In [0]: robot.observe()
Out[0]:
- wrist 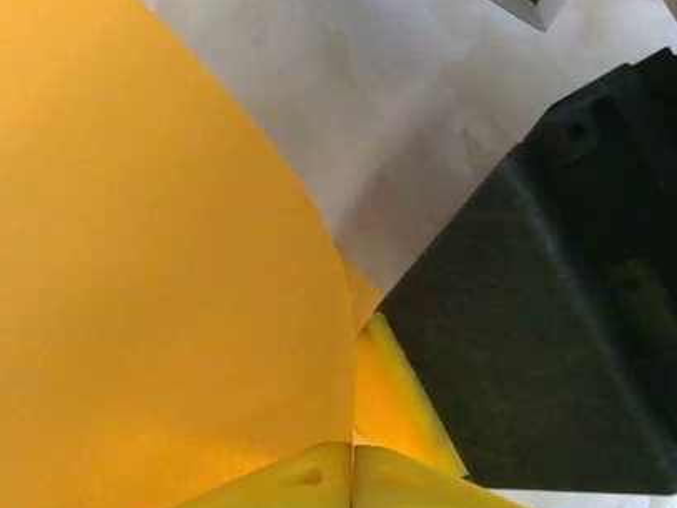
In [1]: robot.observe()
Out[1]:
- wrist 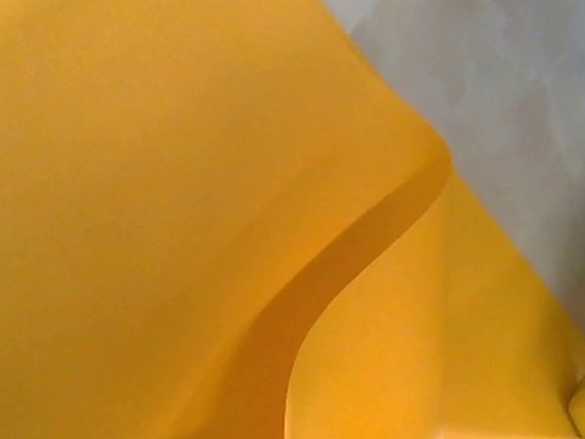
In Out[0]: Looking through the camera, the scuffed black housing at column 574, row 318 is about 10.2 cm away.
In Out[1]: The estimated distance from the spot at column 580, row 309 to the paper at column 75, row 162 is 11.0 cm.
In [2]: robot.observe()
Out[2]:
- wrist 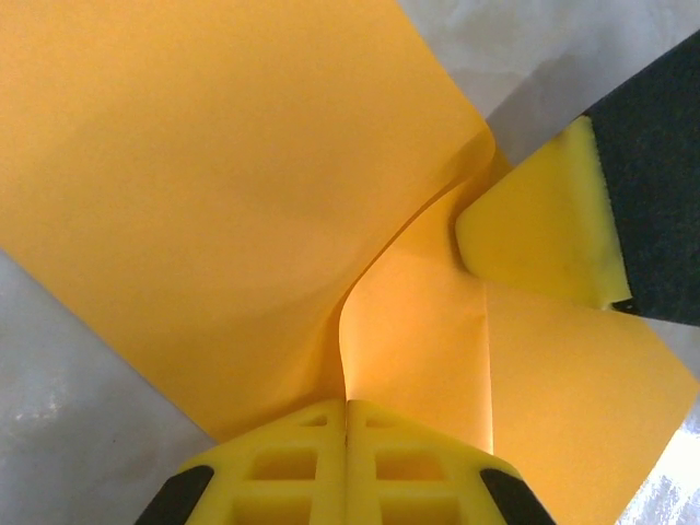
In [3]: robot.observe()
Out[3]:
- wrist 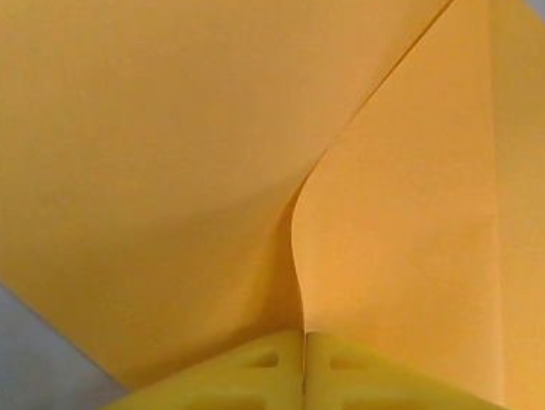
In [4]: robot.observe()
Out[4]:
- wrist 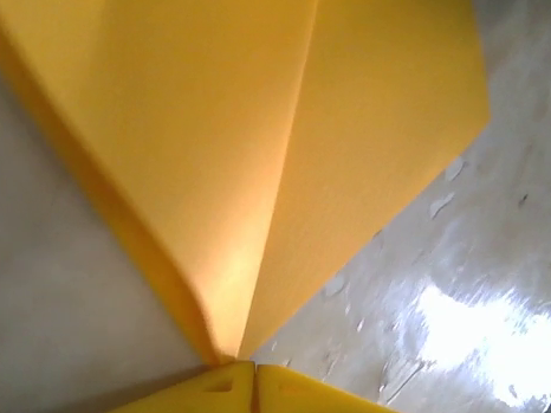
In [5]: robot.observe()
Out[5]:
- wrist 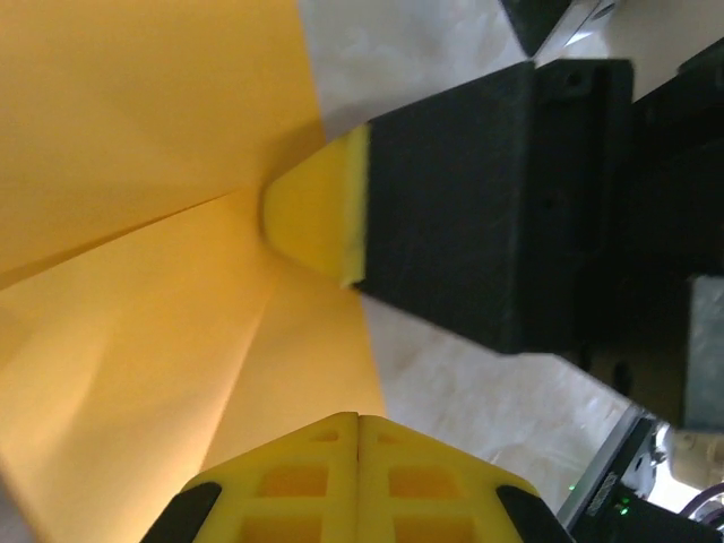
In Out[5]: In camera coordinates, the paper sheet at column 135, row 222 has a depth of 10.0 cm.
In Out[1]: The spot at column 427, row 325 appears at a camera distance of 12.3 cm.
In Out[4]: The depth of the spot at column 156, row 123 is 7.0 cm.
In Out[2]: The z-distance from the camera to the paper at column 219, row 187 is 8.8 cm.
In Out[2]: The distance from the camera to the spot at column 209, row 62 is 8.8 cm.
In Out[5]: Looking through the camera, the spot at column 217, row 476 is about 6.5 cm away.
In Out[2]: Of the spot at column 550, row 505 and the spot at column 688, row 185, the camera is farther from the spot at column 550, row 505.
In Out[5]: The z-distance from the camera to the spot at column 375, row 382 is 15.5 cm.
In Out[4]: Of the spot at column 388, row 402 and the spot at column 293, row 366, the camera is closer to the spot at column 293, row 366.
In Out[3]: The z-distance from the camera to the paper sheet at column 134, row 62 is 8.7 cm.
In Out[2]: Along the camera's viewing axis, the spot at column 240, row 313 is 8.8 cm out.
